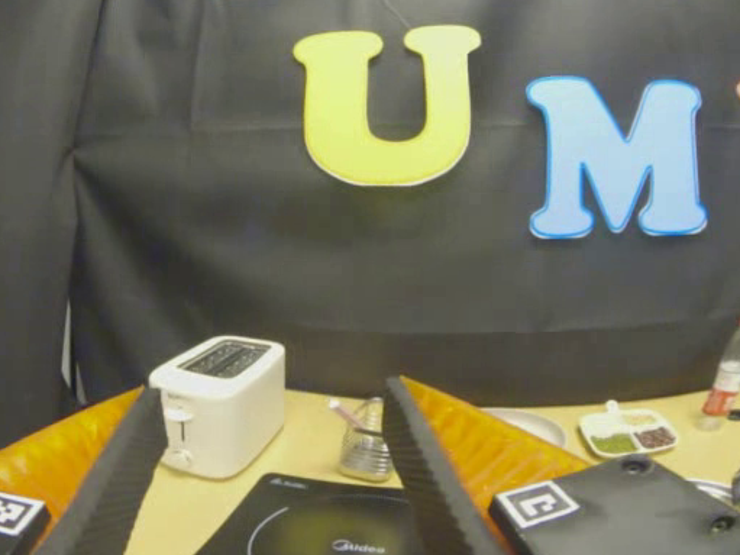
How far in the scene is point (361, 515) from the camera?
0.473 m

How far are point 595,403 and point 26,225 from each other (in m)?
1.192

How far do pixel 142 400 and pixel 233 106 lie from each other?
0.849 metres

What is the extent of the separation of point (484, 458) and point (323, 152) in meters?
0.791

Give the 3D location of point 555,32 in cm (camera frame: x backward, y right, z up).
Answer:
(-75.1, 40.2, 51.0)

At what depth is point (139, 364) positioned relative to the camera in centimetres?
93.7

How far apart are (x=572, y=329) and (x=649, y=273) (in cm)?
19.8

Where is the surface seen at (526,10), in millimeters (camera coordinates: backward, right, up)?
(-748, 351, 566)

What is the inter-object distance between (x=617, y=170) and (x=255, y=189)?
0.705 m

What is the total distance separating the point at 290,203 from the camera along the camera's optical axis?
848 mm

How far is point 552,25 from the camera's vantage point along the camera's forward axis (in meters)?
0.749

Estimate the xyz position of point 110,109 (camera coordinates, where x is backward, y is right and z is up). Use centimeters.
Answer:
(-83.5, -56.4, 41.0)

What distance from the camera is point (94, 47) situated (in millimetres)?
820

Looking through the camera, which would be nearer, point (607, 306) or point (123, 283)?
point (607, 306)

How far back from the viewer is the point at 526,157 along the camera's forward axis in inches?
31.40

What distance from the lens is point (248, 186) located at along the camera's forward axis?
849mm

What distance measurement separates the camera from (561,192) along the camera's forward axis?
0.798 m

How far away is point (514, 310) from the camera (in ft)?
2.740

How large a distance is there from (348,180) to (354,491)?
592mm
